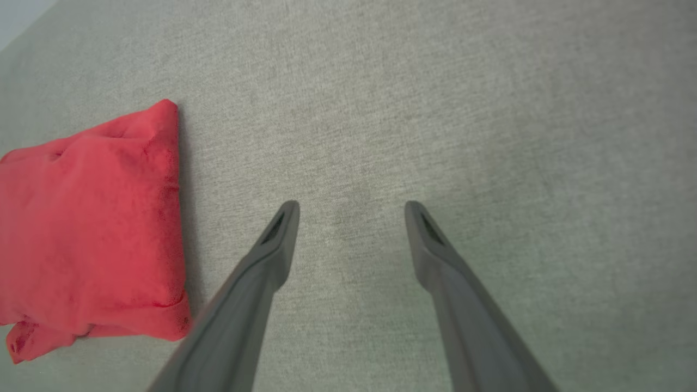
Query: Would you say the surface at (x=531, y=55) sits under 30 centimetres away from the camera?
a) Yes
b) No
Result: a) Yes
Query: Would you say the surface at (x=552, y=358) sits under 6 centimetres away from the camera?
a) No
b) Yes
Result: a) No
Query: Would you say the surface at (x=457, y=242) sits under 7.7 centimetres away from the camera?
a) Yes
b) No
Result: b) No
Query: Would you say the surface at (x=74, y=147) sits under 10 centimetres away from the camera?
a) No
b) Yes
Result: a) No
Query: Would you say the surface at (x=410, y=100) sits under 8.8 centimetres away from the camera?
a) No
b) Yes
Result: a) No
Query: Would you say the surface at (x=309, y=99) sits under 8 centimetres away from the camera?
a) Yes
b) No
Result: b) No
